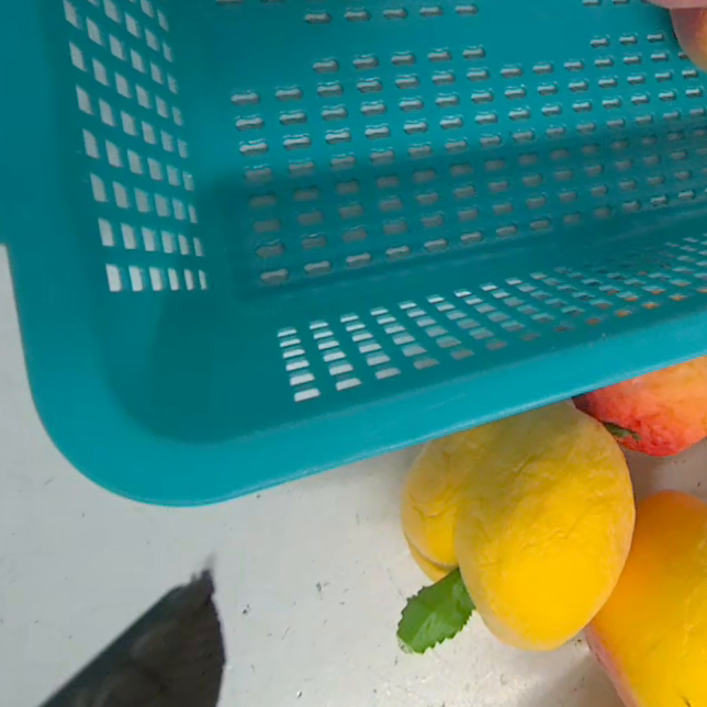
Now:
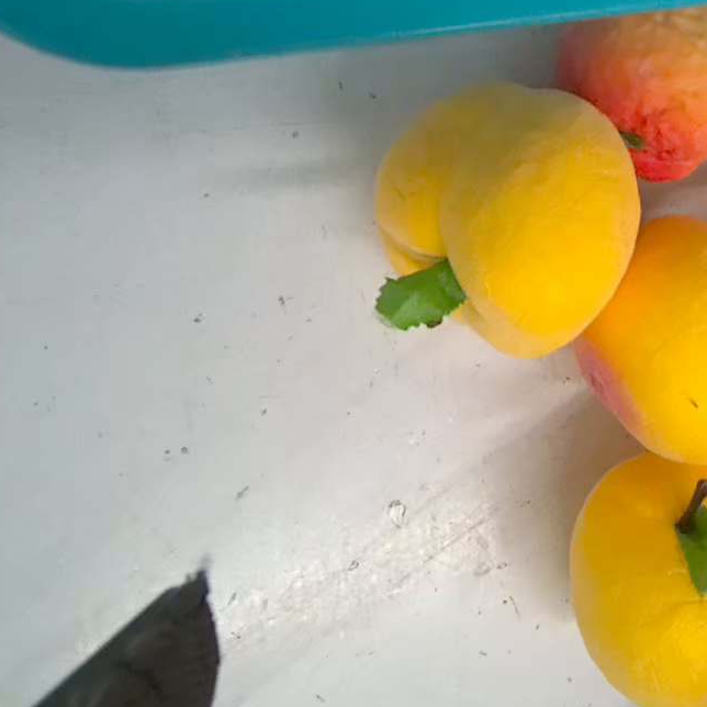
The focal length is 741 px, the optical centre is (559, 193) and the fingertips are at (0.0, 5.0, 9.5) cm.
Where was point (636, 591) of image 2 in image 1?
out of view
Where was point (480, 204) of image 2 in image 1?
[488, 537]
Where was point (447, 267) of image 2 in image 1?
[461, 582]
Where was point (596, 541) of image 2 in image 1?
out of view
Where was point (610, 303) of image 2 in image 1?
[609, 600]
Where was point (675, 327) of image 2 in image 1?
[668, 626]
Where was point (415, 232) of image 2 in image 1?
[435, 547]
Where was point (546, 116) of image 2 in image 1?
[547, 446]
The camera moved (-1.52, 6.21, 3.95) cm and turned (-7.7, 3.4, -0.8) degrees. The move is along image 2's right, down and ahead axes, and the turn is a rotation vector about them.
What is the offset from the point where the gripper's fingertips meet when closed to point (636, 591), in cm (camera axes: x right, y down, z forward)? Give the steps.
In image 1: out of view, so can't triangulate
Depth by eye: about 22.4 cm
Right of the camera: about 2.3 cm
Down from the camera: about 11.3 cm
Offset = (right, down, depth) - fingertips = (2.3, 11.3, 22.4) - (0.0, 5.0, 9.5) = (2.3, 6.3, 12.9) cm
Between the fingers? no
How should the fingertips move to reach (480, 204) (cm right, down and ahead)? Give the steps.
In image 1: (488, 537)
Lens distortion: small, but non-square pixels can throw off triangulation
Depth by eye: about 19.0 cm
Right of the camera = (x - centre x) * depth / focal length = (480 - 559) * 19.0 / 741 = -2.0 cm
Down from the camera = (y - centre y) * depth / focal length = (204 - 193) * 19.0 / 741 = 0.3 cm
Offset = (right, down, depth) - fingertips = (-2.0, 0.3, 19.0) - (0.0, 5.0, 9.5) = (-2.0, -4.7, 9.5) cm
Between the fingers? no
